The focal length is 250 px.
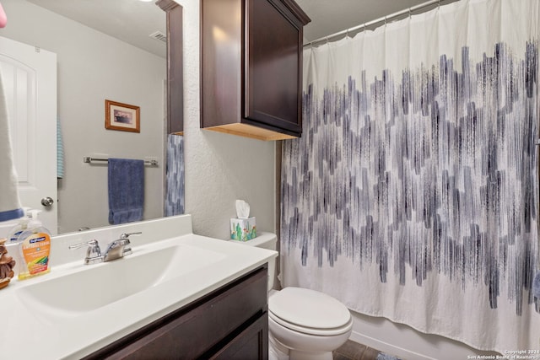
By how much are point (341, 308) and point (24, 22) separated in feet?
5.77

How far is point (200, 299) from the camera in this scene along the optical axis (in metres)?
0.69

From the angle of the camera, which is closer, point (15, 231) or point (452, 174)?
point (15, 231)

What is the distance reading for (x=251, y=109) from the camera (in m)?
1.21

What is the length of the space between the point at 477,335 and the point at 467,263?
386 mm

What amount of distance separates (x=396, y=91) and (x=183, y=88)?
4.15ft

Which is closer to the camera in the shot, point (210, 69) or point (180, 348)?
point (180, 348)

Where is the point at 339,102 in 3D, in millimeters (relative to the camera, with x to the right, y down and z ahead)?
(489, -545, 1740)

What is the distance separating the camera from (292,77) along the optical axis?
1.54 m

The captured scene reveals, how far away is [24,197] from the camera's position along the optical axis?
0.80 m

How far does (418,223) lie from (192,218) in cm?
131

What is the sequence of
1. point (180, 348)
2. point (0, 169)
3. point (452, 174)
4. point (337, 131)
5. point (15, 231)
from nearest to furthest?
point (0, 169) → point (180, 348) → point (15, 231) → point (452, 174) → point (337, 131)

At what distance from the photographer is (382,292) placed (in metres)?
1.61

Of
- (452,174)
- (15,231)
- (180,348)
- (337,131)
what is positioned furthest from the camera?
(337,131)

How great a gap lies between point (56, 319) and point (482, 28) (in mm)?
2139

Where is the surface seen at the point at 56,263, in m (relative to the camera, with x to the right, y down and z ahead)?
(-0.72, 0.28, 0.84)

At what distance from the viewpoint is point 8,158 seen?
46 centimetres

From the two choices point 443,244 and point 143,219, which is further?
point 443,244

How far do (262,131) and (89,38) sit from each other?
90 centimetres

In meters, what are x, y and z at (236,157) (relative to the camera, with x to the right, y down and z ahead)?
(-0.21, -0.15, 1.59)

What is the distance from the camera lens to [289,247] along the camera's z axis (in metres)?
1.98

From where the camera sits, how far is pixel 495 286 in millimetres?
1304

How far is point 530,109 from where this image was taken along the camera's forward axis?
123cm
